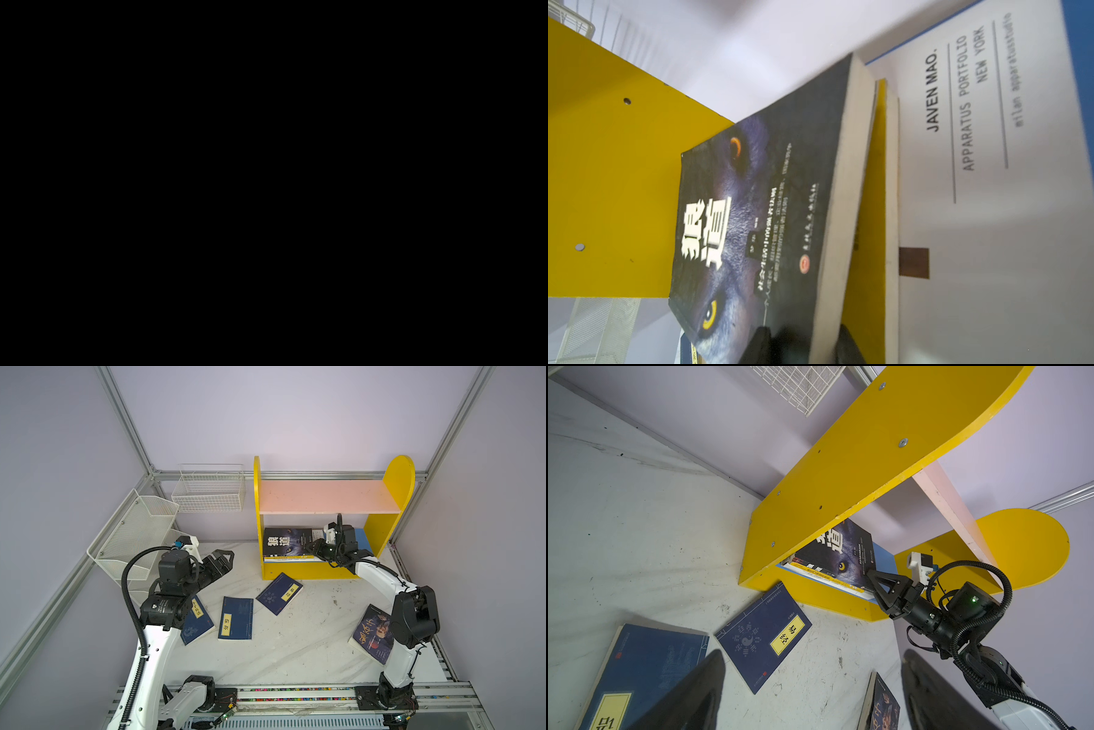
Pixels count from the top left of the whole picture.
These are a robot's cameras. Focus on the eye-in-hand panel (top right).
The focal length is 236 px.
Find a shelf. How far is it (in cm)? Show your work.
Position in the image: (558, 181)
Endpoints: (600, 46), (600, 297)
Apparent span = 297 - 46 = 251 px
True span ~ 20.3 cm
Distance = focal length * true span / apparent span = 236 * 20.3 / 251 = 19.1 cm
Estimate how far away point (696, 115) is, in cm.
26.5
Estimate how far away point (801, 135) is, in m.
0.100
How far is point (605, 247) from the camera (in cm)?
20.1
